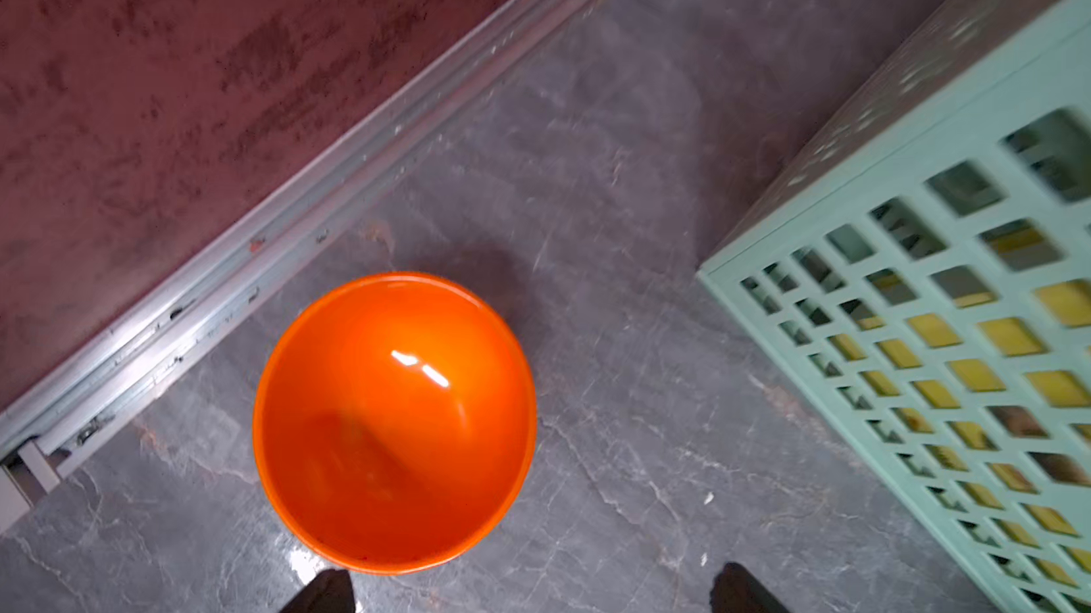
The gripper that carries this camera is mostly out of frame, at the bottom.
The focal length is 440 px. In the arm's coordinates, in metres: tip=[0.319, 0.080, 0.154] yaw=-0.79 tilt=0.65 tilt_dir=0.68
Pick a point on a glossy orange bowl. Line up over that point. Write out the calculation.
Glossy orange bowl: pixel (394, 423)
Spot straight below the gripper: (515, 512)
Offset right in the picture ≈ -0.058 m
Offset up in the picture ≈ 0.032 m
Picture right, in the arm's axes = (cos(yaw), sin(yaw)) = (cos(-0.79), sin(-0.79)) = (0.704, -0.710)
Picture up, in the arm's axes = (-sin(yaw), cos(yaw)) = (0.710, 0.704)
Move = offset right * picture right + offset up * picture up = -0.058 * (0.704, -0.710) + 0.032 * (0.710, 0.704) = (-0.018, 0.064) m
New position = tip + move = (0.319, 0.080) + (-0.018, 0.064) = (0.301, 0.144) m
Length of the move = sqrt((-0.018)^2 + 0.064^2) = 0.066 m
Lined up to begin with (within 0.02 m)? 0.066 >= 0.02, so no
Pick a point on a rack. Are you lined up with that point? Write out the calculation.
Rack: pixel (997, 354)
Spot straight below the gripper: (515, 512)
Offset right in the picture ≈ 0.157 m
Offset up in the picture ≈ 0.052 m
Picture right, in the arm's axes = (cos(yaw), sin(yaw)) = (cos(-0.79), sin(-0.79)) = (0.704, -0.710)
Picture up, in the arm's axes = (-sin(yaw), cos(yaw)) = (0.710, 0.704)
Move = offset right * picture right + offset up * picture up = 0.157 * (0.704, -0.710) + 0.052 * (0.710, 0.704) = (0.147, -0.075) m
New position = tip + move = (0.319, 0.080) + (0.147, -0.075) = (0.466, 0.005) m
Length of the move = sqrt(0.147^2 + (-0.075)^2) = 0.165 m
Lined up (within 0.02 m)? 0.165 >= 0.02, so no
